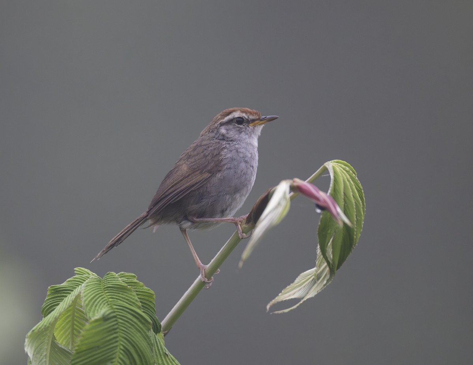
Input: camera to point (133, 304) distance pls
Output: I'd estimate 0.311 meters.
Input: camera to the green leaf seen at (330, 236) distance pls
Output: I'd estimate 0.303 meters.
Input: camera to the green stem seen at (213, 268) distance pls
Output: I'd estimate 0.322 meters.
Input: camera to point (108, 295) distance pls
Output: I'd estimate 0.310 meters.
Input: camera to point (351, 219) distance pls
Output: I'd estimate 0.309 meters.
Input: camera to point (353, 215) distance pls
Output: I'd estimate 0.309 meters.
